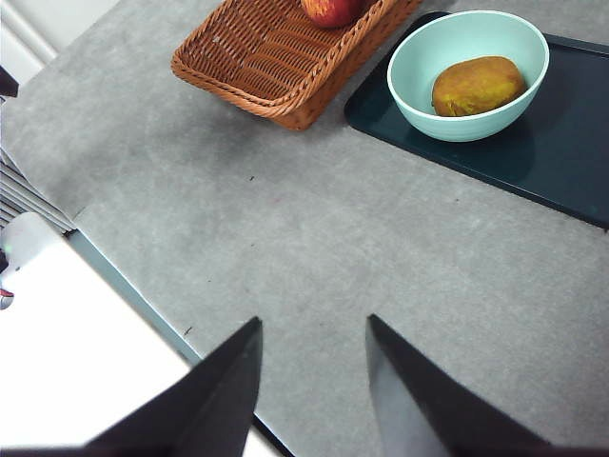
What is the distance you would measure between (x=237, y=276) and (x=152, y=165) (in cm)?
19.6

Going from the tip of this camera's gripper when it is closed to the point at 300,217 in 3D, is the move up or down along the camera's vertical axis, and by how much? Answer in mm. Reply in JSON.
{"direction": "up", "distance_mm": 38}

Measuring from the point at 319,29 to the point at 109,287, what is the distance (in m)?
0.36

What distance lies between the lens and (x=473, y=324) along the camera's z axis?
0.30 m

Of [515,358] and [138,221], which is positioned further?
[138,221]

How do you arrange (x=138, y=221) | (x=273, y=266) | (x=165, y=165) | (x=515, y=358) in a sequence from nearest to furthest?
(x=515, y=358)
(x=273, y=266)
(x=138, y=221)
(x=165, y=165)

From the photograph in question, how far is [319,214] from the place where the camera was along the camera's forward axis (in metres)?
0.38

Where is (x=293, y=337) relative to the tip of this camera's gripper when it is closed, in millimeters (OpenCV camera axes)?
(-16, 56, 211)

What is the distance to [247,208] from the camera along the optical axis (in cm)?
41.3

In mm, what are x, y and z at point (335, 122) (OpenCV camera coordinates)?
(23, -106, 434)

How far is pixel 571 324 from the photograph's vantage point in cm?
28.0

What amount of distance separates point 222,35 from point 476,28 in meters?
0.28

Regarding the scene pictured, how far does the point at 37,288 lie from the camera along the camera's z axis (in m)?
0.45

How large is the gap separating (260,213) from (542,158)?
0.24 metres

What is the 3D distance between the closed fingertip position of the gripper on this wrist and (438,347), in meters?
0.20

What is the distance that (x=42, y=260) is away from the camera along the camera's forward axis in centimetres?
46.4

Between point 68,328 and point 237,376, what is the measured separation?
38.5 centimetres

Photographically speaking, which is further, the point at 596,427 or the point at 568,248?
the point at 568,248

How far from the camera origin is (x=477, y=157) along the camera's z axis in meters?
0.36

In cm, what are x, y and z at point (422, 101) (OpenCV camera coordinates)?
(9.8, -11.3, 38.6)

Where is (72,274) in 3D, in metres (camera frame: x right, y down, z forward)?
(-0.244, 0.048, 0.440)

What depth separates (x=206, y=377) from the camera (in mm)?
87

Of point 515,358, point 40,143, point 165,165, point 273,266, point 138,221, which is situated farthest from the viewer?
point 40,143

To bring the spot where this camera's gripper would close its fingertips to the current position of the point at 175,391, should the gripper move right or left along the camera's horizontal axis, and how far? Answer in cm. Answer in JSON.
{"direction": "left", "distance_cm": 2.7}

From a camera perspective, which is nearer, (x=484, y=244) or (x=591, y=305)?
(x=591, y=305)

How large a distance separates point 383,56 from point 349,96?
61mm

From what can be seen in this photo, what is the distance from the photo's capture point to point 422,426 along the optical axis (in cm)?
7.6
